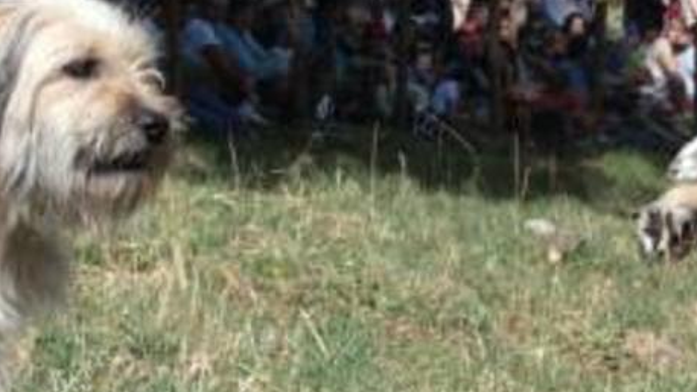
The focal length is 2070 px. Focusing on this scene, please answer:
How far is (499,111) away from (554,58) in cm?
143

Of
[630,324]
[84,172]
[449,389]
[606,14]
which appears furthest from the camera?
[606,14]

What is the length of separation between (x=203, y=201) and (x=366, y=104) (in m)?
7.97

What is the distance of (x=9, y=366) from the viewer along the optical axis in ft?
15.7

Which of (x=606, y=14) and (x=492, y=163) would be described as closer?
(x=492, y=163)

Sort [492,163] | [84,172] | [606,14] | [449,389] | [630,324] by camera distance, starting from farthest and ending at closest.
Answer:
1. [606,14]
2. [492,163]
3. [630,324]
4. [449,389]
5. [84,172]

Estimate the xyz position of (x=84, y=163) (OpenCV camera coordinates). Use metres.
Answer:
(-0.59, -0.07, 4.65)

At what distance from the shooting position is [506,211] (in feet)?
45.3

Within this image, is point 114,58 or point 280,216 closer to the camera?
point 114,58

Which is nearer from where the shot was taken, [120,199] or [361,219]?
[120,199]

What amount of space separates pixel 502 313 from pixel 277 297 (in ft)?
4.36

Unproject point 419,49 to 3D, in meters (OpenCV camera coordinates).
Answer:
(0.69, -1.44, 20.20)

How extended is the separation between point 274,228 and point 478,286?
3.60 ft

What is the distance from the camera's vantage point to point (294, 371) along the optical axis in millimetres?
7485

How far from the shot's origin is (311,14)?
18.5m

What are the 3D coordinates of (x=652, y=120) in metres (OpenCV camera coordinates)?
(3.44, -0.86, 23.32)

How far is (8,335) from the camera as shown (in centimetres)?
471

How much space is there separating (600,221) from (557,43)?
697 centimetres

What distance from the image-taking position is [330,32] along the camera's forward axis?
18687mm

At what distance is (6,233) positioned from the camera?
4713mm

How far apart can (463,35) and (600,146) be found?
1856 mm

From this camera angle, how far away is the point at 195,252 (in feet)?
32.1

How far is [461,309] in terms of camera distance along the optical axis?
9969mm
